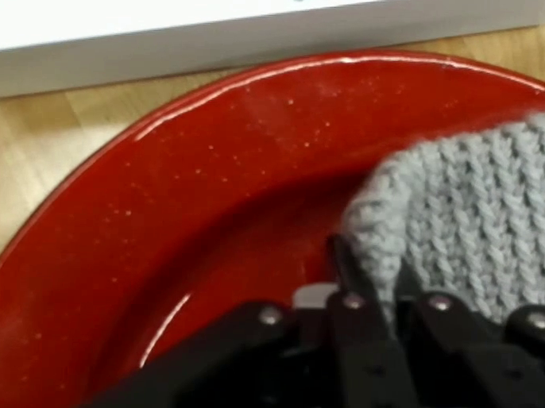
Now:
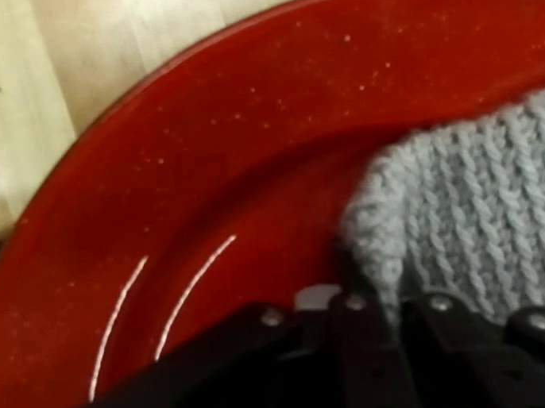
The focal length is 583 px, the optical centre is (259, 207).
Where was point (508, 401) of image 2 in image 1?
on the gripper
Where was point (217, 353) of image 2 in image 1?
on the gripper
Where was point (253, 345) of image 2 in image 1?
on the gripper
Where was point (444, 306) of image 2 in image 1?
on the gripper
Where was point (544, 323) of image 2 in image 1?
on the gripper
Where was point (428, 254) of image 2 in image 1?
moved
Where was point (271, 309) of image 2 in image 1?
on the gripper
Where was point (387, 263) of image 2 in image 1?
moved
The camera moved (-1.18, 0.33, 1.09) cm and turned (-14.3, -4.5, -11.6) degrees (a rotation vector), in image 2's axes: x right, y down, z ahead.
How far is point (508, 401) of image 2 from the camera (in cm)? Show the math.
Same point in image 1: it moves with the camera, so can't triangulate
Depth ≈ 8.8 cm
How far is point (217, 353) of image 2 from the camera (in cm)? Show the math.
Same point in image 1: it moves with the camera, so can't triangulate
Depth ≈ 10.5 cm
